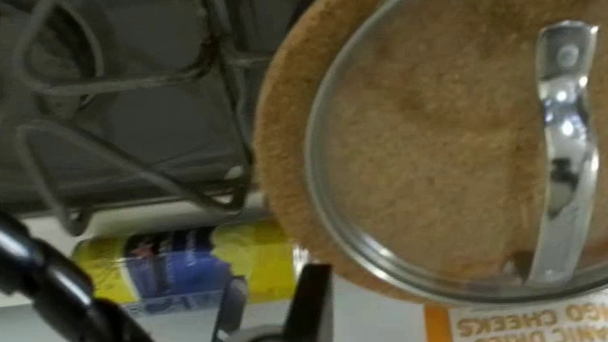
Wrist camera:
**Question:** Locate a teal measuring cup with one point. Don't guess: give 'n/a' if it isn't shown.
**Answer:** n/a

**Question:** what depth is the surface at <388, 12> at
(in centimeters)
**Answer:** The surface at <388, 12> lies at roughly 19.7 cm from the camera.

